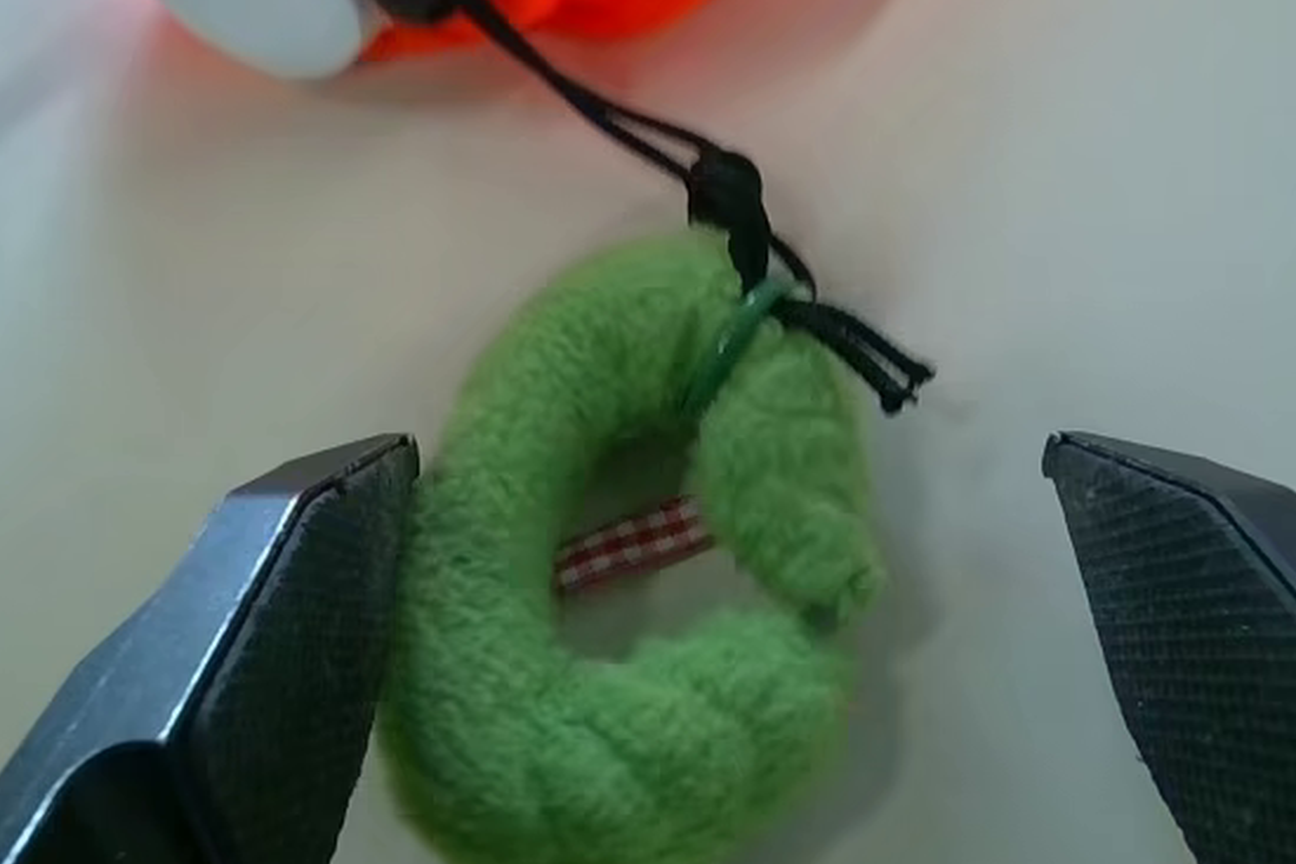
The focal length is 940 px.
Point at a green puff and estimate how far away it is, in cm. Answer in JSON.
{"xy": [569, 778], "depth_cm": 8.0}
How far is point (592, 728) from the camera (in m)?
0.083
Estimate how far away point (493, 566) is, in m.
0.093
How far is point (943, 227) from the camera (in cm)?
12.6
